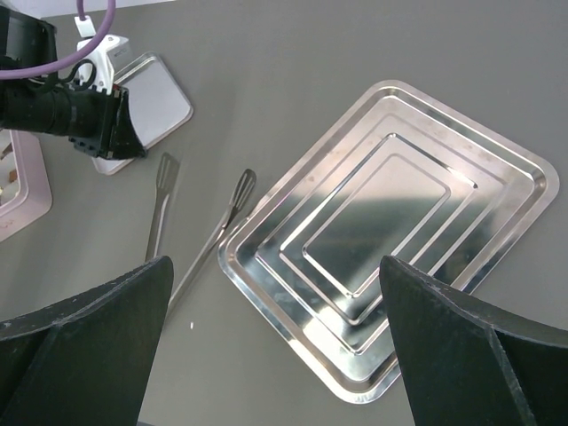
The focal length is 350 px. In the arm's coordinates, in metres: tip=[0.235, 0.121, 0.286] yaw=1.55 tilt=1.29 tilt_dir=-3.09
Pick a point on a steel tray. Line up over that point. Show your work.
Steel tray: pixel (409, 181)
Going straight down, the gripper lands at: (340, 327)
Error right in the picture ≈ 0.098 m
Error up in the picture ≈ 0.169 m
Picture right, in the arm's axes = (cos(yaw), sin(yaw)) = (cos(1.55), sin(1.55)) = (0.021, 1.000)
Picture up, in the arm's axes = (-sin(yaw), cos(yaw)) = (-1.000, 0.021)
Move = error right × picture right + error up × picture up = 0.098 × (0.021, 1.000) + 0.169 × (-1.000, 0.021) = (-0.167, 0.102) m
Target = tip + move = (0.235, 0.121) + (-0.167, 0.102) = (0.068, 0.223) m
Distance to move = √((-0.167)² + 0.102²) = 0.196 m
Lined up already (within 0.02 m)? 0.196 ≥ 0.02, so no
